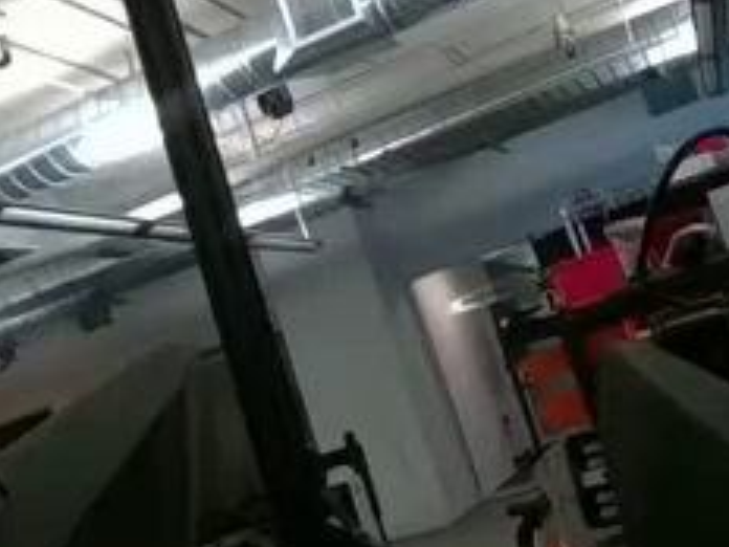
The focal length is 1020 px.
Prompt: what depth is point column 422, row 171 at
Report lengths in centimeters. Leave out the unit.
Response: 516

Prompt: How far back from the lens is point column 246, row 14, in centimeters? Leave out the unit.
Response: 390

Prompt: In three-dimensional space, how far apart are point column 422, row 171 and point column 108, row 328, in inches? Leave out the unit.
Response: 70

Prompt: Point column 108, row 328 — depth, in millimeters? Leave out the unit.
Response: 5143

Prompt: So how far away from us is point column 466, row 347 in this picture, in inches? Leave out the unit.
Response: 201

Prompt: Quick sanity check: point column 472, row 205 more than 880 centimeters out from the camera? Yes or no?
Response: No.

